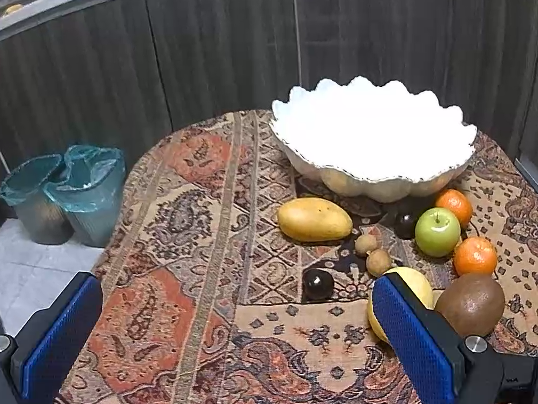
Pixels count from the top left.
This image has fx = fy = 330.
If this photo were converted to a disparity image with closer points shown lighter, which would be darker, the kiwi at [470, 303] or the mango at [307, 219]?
the mango
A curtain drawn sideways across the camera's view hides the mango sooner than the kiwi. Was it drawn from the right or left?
left
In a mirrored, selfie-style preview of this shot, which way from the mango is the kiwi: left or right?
left
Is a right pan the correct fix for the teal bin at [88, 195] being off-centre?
no
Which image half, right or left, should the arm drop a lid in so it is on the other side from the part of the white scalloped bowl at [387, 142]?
left
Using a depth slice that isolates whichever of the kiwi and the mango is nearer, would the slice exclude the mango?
yes
